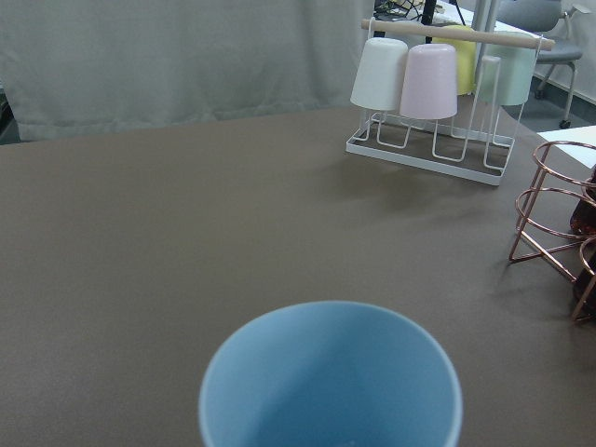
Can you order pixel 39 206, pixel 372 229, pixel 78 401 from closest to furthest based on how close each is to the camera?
pixel 78 401
pixel 372 229
pixel 39 206

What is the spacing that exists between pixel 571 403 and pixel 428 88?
37.2 centimetres

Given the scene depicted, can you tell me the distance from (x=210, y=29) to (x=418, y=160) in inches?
33.63

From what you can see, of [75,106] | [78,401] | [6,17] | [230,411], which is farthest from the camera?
[75,106]

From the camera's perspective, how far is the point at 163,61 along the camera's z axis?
1.221 m

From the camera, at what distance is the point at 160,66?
1.225 m

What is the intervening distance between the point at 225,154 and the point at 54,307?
0.336 meters

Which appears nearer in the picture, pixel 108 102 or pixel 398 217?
pixel 398 217

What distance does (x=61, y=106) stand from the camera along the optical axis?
1.212m

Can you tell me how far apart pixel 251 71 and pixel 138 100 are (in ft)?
1.122

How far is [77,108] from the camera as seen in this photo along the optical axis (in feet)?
4.017

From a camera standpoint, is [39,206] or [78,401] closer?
[78,401]

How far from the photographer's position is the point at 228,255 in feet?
1.570

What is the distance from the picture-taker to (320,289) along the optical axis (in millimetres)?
434

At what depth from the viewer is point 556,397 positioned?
13.23 inches

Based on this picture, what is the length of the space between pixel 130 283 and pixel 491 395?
34.9 centimetres

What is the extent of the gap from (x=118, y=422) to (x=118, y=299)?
0.134 metres

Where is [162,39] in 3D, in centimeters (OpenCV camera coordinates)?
(-37.4, -51.3, 119.0)

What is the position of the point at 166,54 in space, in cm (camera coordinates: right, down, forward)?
(-37.0, -48.1, 121.3)

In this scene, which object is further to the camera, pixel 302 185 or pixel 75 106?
pixel 75 106

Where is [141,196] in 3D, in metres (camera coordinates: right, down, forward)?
(-0.210, -0.040, 0.579)

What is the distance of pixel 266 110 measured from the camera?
4.496 feet

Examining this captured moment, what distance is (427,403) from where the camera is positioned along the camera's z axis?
161mm
